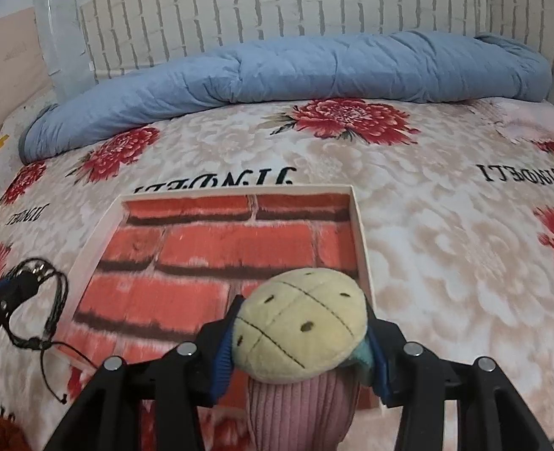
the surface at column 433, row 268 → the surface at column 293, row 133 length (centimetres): 34.7
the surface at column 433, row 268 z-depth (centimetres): 22.5
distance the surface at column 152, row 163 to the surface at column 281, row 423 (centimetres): 50.5
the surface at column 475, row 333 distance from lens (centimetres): 16.7
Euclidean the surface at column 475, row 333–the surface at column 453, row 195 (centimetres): 20.2
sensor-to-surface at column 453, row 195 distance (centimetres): 29.7
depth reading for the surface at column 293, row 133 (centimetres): 46.6
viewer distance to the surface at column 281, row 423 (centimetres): 7.5
